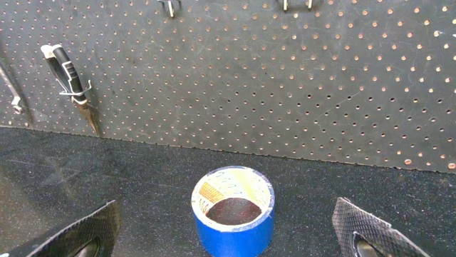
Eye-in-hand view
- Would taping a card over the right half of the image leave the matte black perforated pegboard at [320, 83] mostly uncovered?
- no
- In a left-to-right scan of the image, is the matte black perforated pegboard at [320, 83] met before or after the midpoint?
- after
